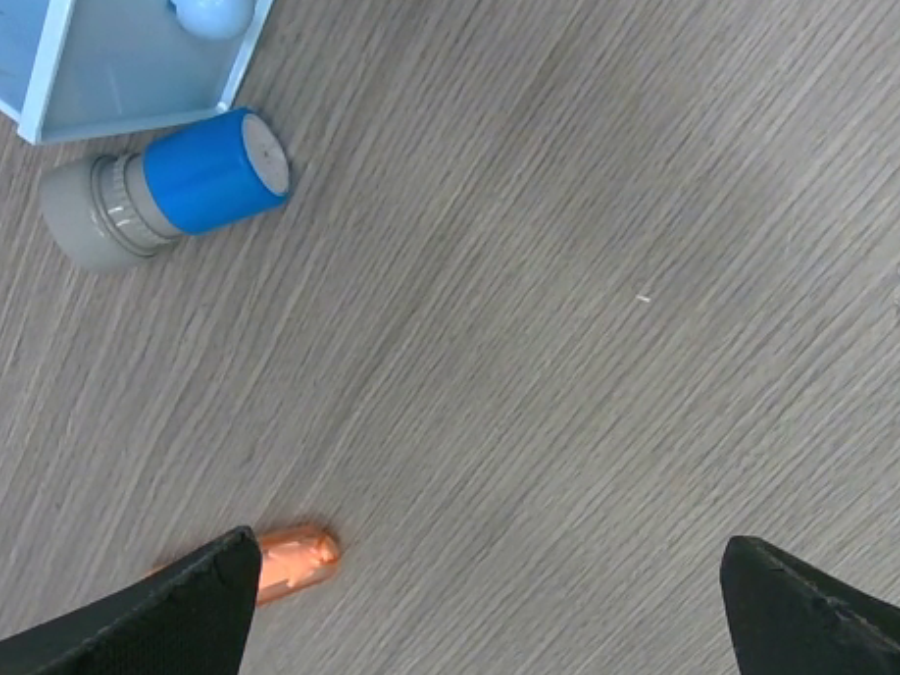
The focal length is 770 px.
The off-center distance of the light blue bin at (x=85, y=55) from the gripper centerline is 8.5 cm left.
The estimated depth of the light blue bin from the camera is 15.8 cm.
